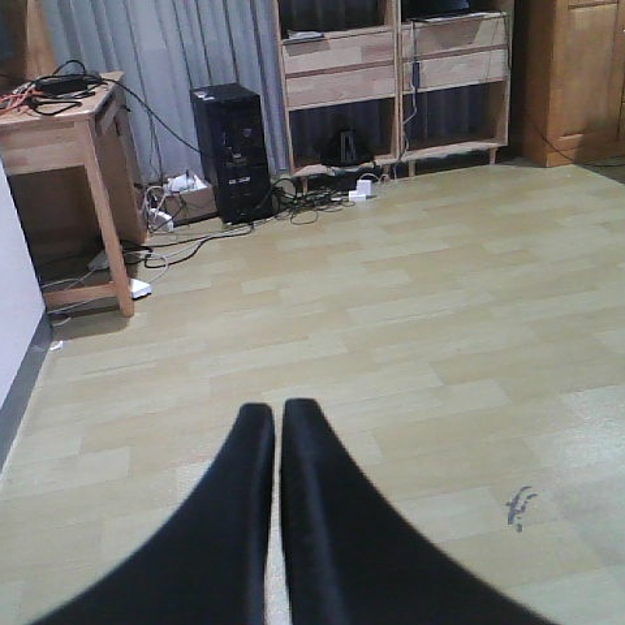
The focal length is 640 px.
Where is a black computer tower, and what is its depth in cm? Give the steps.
Location: (228, 110)
Edge pixels: (223, 85), (245, 222)
Size in the image = √((245 − 223)² + (222 − 85)²) = 139 px
Actual size ≈ 66.1 cm
Depth = focal length × actual size ÷ size in the image = 640 × 66.1 ÷ 139 = 304.3 cm
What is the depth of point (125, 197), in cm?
291.9
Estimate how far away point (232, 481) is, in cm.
8.8
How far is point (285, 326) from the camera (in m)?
2.12
